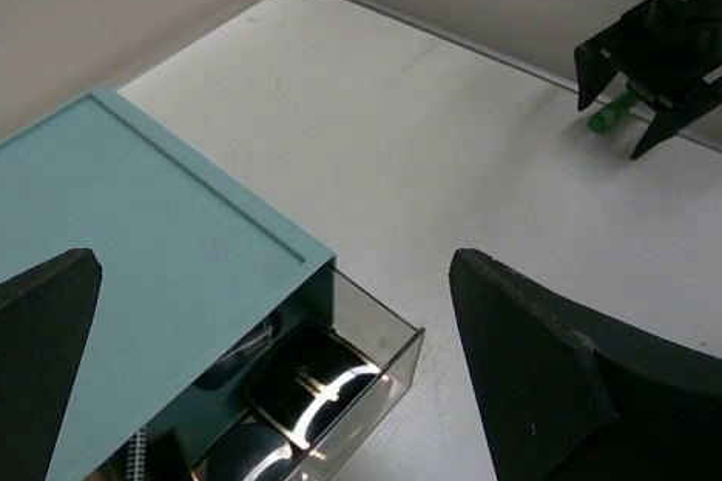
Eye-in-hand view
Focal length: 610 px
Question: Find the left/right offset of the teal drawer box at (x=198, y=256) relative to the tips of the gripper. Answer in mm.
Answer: The arm's lateral step to align the jaws with the teal drawer box at (x=198, y=256) is 54 millimeters to the left.

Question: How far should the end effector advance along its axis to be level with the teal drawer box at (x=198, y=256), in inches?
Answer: The axial distance from the jaws to the teal drawer box at (x=198, y=256) is 4.1 inches.

